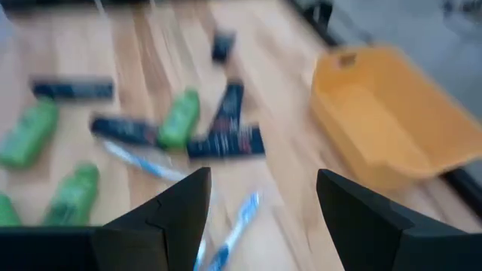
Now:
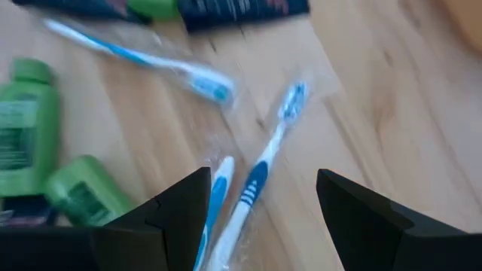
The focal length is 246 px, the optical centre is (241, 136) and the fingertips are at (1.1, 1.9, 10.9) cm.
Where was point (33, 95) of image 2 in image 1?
[84, 185]
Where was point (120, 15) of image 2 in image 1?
[150, 144]
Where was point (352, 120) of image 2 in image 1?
[289, 224]
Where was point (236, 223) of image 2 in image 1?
out of view
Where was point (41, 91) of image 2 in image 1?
[90, 183]
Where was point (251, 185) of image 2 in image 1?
[217, 261]
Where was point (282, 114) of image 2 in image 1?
[241, 214]
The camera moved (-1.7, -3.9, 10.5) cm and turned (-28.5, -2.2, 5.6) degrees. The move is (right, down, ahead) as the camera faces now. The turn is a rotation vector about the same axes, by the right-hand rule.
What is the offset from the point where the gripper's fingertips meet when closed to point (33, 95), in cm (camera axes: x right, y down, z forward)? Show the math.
Same point in image 1: (84, 185)
Lens distortion: small
Without the rotation = (84, 185) rotated by (28.5, 2.2, -5.6) degrees = (95, 75)
Shift in x = 95 − 33 = 62 px
Pixels from centre = 95 − 241 = -146 px
Depth = (focal length × move right − pixels from centre × move ahead) / shift = (246 × (-1.7) − (-146) × 10.5) / 62 = (-418.2 − (-1533)) / 62 = 1114.8 / 62 = 18.0 cm
Right of the camera ≈ -15.4 cm
Down from the camera ≈ -3.1 cm
From the fingertips = (right, down, depth) − fingertips = (-15.4, -3.1, 18.0) − (1.1, 1.9, 10.9) = (-16.5, -5.0, 7.1) cm
Would closing now pinch that exact spot? no
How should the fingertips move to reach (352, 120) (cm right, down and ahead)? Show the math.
Same point in image 1: (289, 224)
Lens distortion: small
Without the rotation = (289, 224) rotated by (28.5, 2.2, -5.6) degrees = (299, 93)
Shift in x = 299 − 352 = -53 px
Pixels from centre = 299 − 241 = 58 px
Depth = (focal length × move right − pixels from centre × move ahead) / shift = (246 × (-1.7) − 58 × 10.5) / (-53) = (-418.2 − 609) / (-53) = -1027.2 / (-53) = 19.4 cm
Right of the camera = (x − centre x) × depth / focal length = (352 − 241) × 19.4 / 246 = 8.8 cm
Down from the camera = (y − centre y) × depth / focal length = (120 − 136) × 19.4 / 246 = -1.3 cm
From the fingertips = (right, down, depth) − fingertips = (8.8, -1.3, 19.4) − (1.1, 1.9, 10.9) = (7.7, -3.2, 8.5) cm
Would closing now pinch that exact spot? no
